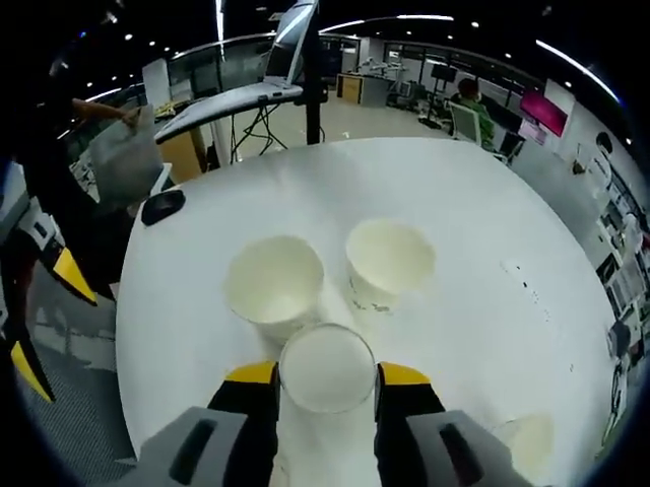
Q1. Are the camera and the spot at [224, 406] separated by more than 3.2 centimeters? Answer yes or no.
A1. yes

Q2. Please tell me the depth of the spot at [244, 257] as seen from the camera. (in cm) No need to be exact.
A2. It's roughly 16 centimeters from the lens.

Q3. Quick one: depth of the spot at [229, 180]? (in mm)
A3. It's roughly 368 millimeters from the lens.

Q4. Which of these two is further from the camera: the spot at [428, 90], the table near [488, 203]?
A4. The spot at [428, 90] is farther.

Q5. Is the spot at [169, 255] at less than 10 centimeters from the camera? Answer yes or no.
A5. no

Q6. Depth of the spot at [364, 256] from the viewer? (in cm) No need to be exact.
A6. Roughly 16 centimeters from the viewpoint.

